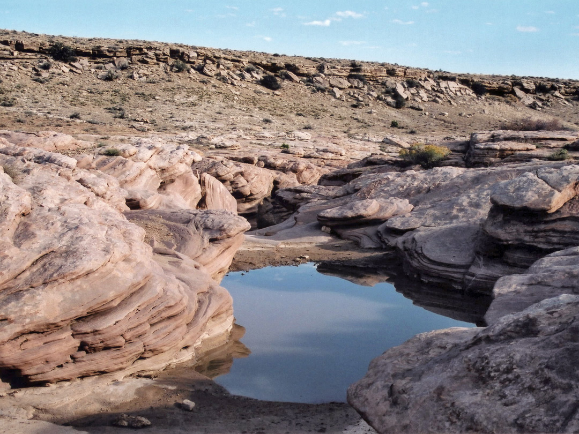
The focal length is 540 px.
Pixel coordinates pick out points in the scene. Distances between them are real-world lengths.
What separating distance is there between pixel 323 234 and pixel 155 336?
962 cm

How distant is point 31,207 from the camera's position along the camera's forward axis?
786cm

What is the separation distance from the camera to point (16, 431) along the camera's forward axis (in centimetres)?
562

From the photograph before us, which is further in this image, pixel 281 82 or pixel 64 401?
pixel 281 82

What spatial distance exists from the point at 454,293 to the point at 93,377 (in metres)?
7.96

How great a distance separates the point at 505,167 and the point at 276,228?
25.4 ft

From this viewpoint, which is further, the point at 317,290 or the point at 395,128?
the point at 395,128

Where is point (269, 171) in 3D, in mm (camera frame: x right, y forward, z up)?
(-886, 23844, 2021)

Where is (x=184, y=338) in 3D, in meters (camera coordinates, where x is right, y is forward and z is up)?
(-1.60, 8.26, -1.85)

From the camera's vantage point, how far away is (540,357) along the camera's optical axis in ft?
14.1

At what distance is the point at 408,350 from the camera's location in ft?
19.1

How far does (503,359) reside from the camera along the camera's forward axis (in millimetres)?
4480

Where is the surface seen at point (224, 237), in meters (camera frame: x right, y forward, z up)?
(-1.40, 11.68, -0.43)

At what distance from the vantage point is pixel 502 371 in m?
4.39

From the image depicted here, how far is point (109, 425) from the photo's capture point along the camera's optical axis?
5984 mm

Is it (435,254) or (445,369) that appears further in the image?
(435,254)

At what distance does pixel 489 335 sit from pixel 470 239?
8.35 m

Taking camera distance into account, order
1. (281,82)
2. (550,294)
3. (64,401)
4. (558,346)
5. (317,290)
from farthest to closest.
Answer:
(281,82) > (317,290) > (550,294) > (64,401) > (558,346)

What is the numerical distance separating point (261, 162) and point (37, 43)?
108 feet

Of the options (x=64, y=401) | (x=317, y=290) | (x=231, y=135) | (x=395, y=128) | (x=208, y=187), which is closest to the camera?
(x=64, y=401)

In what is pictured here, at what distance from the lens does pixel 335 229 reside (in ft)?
55.7

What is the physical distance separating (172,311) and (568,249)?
7.13 meters

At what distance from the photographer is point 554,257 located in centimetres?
965
